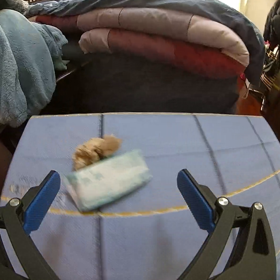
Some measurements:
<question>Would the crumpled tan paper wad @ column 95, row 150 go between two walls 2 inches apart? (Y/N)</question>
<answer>Y.</answer>
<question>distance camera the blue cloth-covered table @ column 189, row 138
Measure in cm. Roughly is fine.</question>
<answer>Roughly 21 centimetres from the viewpoint.</answer>
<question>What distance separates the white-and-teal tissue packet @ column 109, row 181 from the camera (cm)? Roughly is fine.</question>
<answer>15 centimetres, roughly.</answer>
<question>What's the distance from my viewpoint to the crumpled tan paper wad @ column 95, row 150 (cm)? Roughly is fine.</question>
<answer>I'd estimate 16 centimetres.</answer>
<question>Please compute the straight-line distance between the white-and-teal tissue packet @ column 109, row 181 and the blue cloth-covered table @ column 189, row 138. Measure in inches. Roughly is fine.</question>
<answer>It comes to 6 inches.</answer>
